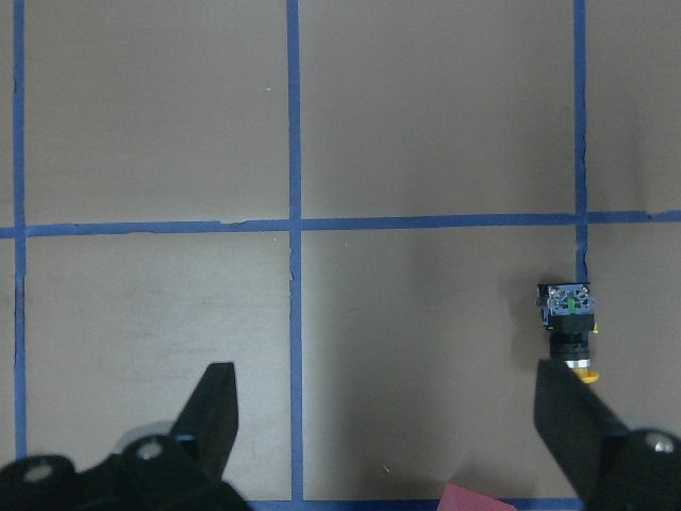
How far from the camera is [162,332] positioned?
0.42 m

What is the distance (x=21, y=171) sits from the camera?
1.395 feet

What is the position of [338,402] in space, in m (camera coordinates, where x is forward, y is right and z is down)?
(0.418, -0.009, 0.125)

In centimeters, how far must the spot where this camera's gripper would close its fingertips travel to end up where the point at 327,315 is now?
26.1

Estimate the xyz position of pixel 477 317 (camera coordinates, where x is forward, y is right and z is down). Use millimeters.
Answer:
(415, 107, 53)

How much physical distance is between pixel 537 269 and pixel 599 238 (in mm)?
57

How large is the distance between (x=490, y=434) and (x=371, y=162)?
248 millimetres

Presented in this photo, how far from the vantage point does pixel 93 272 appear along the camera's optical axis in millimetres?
424

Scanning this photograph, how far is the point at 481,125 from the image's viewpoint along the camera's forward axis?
41.4 cm

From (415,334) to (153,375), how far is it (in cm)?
22.4

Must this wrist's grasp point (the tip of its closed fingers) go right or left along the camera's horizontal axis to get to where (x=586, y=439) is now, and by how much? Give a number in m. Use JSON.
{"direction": "right", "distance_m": 0.042}

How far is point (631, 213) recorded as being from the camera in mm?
412

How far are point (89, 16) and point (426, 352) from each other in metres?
0.40

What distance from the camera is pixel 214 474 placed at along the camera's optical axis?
0.12 metres

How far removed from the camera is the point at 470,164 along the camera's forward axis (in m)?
0.41

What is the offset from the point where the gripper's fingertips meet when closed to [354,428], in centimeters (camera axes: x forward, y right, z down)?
(25.8, -0.7, 10.8)

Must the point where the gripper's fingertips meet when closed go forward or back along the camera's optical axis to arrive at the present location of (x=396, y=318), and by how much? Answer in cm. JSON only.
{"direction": "forward", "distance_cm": 25.8}

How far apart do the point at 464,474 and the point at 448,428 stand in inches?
1.59

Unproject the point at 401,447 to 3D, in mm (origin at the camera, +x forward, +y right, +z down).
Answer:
(416, 44, 162)

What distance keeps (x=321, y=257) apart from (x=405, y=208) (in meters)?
0.08

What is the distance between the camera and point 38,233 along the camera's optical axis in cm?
42.5

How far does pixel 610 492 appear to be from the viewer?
0.08 meters
